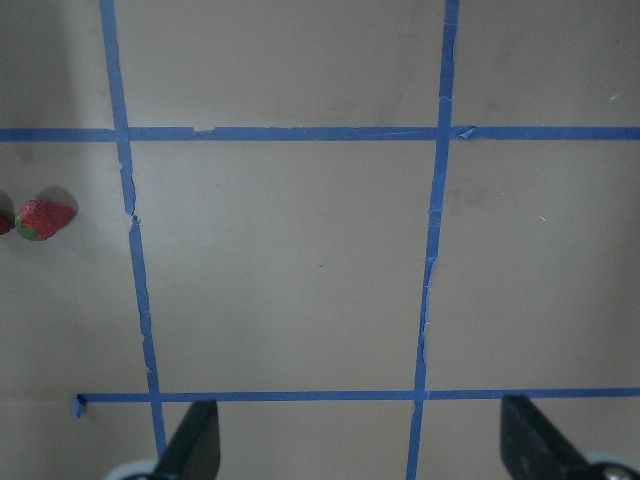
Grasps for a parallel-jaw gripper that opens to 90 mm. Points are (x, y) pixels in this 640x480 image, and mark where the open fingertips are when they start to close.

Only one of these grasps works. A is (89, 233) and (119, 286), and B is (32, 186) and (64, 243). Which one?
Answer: B

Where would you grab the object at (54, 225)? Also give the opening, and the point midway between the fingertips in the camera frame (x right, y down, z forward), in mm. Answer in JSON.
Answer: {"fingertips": [[27, 186], [67, 243]], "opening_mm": 52, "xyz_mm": [-214, -20, 362]}

